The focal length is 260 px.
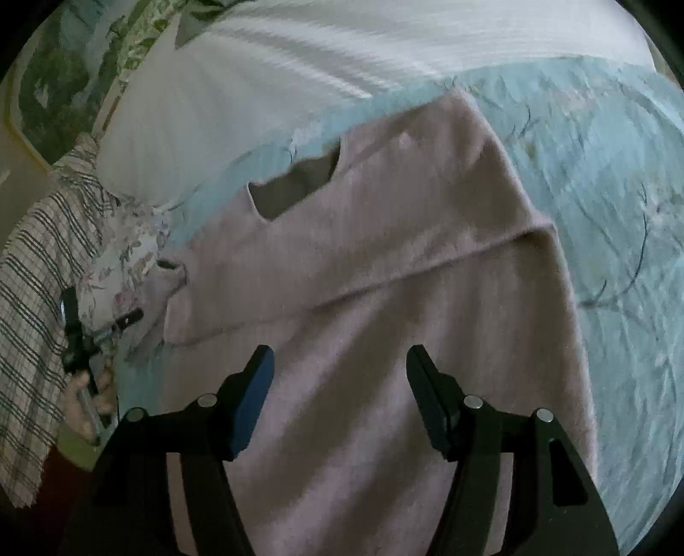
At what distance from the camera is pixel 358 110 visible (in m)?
0.335

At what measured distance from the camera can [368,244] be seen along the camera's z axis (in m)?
0.218

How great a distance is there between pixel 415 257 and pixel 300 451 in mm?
168

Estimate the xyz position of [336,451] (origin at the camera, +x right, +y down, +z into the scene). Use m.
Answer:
(-0.003, 0.112, 0.149)

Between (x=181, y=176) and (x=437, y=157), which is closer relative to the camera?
(x=437, y=157)

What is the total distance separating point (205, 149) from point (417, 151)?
0.433 metres

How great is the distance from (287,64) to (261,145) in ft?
0.532

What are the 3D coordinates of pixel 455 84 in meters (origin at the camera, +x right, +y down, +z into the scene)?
(0.158, -0.274, 0.264)

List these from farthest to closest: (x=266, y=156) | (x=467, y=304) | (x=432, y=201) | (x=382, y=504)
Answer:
1. (x=266, y=156)
2. (x=432, y=201)
3. (x=467, y=304)
4. (x=382, y=504)

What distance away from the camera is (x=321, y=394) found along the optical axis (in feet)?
0.592

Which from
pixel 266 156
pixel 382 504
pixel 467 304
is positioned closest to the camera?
pixel 382 504

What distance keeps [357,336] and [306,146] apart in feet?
0.982

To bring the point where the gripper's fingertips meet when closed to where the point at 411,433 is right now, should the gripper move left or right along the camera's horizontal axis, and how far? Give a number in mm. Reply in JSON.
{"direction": "right", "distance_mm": 39}

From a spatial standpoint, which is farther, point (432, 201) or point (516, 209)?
point (432, 201)

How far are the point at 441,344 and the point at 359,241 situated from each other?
116mm

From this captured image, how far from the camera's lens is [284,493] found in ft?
0.494

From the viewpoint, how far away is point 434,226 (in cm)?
19.0

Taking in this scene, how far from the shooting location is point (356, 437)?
5.77 inches

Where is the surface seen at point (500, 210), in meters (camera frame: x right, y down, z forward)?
(0.114, -0.051, 0.159)

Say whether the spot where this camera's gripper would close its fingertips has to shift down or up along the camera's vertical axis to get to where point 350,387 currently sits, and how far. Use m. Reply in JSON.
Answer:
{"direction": "down", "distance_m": 0.035}

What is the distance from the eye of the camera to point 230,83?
31.7 centimetres

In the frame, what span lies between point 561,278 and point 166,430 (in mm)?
206

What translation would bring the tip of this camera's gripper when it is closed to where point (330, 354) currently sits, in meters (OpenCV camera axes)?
(-0.010, 0.018, 0.064)

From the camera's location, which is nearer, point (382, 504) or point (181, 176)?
point (382, 504)

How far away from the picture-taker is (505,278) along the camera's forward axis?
14.5 centimetres

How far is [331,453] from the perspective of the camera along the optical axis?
5.88 inches

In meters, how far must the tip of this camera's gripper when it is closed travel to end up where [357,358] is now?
0.053
